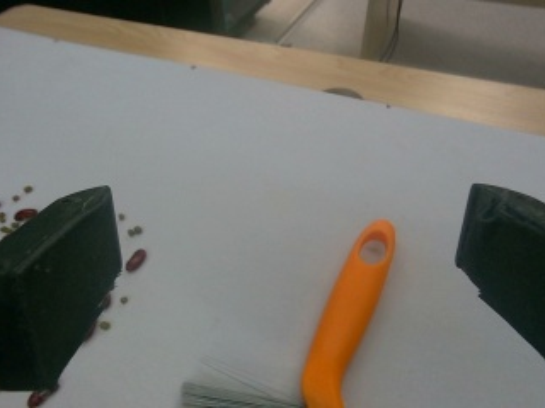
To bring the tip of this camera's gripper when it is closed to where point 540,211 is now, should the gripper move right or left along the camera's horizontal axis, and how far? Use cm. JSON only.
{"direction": "right", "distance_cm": 4.7}

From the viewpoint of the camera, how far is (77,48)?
0.428 metres

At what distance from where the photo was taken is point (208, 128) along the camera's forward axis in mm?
323

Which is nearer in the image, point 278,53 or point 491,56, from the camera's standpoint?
point 278,53

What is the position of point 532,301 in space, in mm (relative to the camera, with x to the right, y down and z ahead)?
(50, 19, 72)

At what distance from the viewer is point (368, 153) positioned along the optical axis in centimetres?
29.4

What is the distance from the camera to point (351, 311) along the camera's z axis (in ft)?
0.644

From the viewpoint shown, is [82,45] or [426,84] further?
[82,45]

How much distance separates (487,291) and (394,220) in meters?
0.172

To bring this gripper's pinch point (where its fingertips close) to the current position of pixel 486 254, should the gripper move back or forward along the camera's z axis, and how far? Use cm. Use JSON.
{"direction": "back", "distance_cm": 3.0}

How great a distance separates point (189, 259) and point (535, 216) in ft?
0.649

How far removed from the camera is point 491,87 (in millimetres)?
372

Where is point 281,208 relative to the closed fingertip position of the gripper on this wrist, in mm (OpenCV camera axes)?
(1, -3, 149)

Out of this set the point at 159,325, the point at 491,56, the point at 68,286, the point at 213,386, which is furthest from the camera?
the point at 491,56

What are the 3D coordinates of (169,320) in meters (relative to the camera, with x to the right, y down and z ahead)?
(-0.060, 0.067, 0.212)

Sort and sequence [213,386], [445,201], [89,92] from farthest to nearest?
[89,92] > [445,201] > [213,386]

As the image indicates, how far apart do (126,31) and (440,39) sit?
4.657 feet

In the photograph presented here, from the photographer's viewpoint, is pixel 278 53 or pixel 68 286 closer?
pixel 68 286

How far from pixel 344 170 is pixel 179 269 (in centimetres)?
14.1

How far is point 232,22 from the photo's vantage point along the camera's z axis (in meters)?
1.645

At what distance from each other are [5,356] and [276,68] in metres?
0.400

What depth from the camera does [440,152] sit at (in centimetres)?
29.1

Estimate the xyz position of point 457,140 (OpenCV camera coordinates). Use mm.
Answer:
(148, -51, 300)

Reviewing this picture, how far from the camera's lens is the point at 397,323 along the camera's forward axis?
0.205 meters

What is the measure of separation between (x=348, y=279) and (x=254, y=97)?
20.9cm

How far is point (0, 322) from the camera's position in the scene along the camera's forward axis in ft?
0.184

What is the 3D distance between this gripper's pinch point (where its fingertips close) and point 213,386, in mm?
120
